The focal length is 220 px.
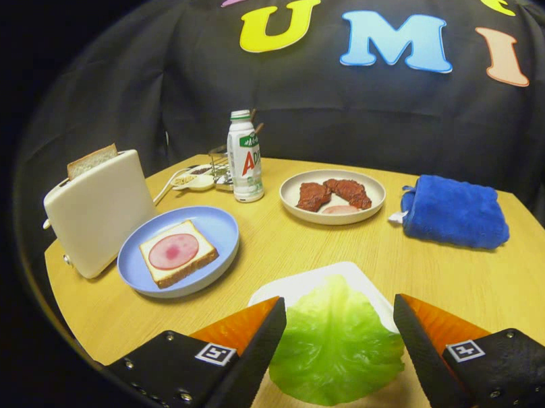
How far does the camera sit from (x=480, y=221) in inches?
8.36

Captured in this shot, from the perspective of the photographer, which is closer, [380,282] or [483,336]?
[483,336]

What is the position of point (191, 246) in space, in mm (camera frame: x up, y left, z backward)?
(-66, 119, -290)

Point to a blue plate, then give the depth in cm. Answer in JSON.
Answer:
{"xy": [220, 227], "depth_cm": 35.2}

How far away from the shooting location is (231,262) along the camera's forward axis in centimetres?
29.6

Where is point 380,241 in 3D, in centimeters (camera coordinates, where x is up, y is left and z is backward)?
(-6.5, -15.7, -28.9)

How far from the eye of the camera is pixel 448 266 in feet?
0.683

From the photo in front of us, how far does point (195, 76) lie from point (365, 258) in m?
0.962

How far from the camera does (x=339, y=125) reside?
2.037 feet

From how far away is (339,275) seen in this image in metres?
0.228

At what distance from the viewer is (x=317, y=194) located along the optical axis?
416mm

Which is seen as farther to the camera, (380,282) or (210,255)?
(210,255)

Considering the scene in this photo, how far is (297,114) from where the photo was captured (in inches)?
25.91

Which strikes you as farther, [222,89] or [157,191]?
[222,89]

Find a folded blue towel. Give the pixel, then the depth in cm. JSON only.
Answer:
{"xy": [455, 212], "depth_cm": 23.8}

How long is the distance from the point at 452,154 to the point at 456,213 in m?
0.418

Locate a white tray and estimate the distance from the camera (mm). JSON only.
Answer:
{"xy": [315, 279], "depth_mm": 230}

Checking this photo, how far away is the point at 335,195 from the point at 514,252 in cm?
38.0

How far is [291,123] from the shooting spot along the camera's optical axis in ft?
2.232

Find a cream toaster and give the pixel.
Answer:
(99, 214)

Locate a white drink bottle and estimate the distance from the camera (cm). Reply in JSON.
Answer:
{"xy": [245, 157], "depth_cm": 41.5}

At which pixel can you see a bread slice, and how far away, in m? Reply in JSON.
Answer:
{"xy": [200, 260], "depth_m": 0.270}

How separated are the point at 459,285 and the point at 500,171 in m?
0.614
